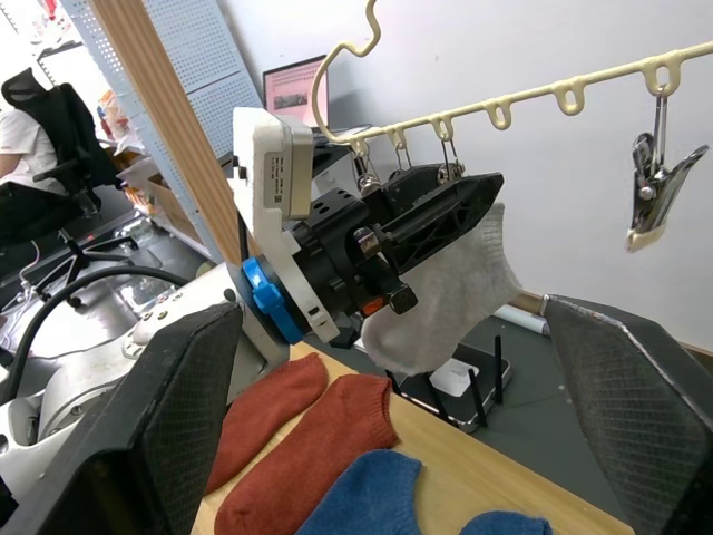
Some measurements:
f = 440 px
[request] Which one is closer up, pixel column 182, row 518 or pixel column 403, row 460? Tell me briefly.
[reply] Pixel column 182, row 518, I think.
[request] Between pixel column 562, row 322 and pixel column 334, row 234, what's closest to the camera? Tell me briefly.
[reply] Going with pixel column 562, row 322.
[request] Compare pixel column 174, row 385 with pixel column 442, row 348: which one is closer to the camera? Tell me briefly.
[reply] pixel column 174, row 385
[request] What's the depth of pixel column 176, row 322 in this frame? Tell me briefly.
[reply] The camera is 8.5 cm from pixel column 176, row 322.
